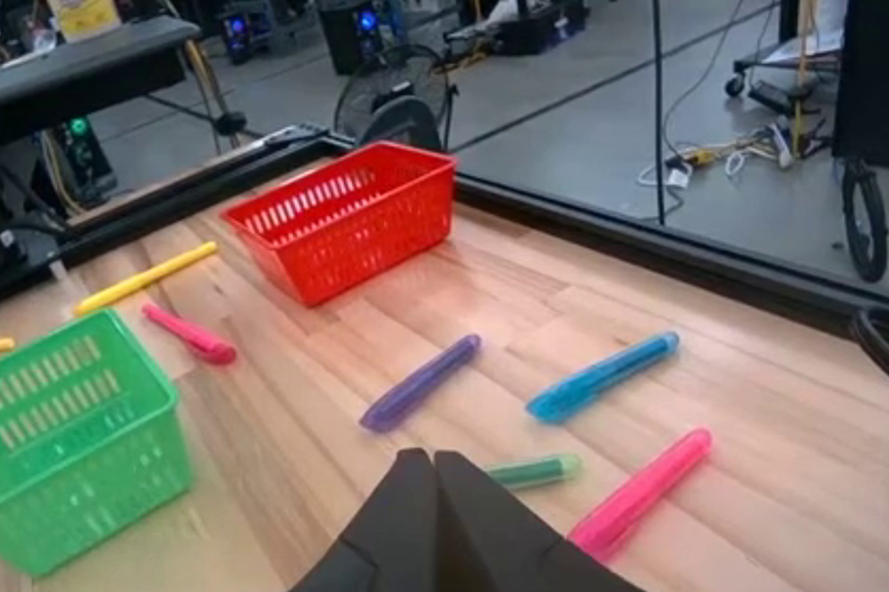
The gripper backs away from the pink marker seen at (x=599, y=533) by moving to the left.
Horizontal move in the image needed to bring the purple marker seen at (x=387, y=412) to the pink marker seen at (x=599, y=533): right.
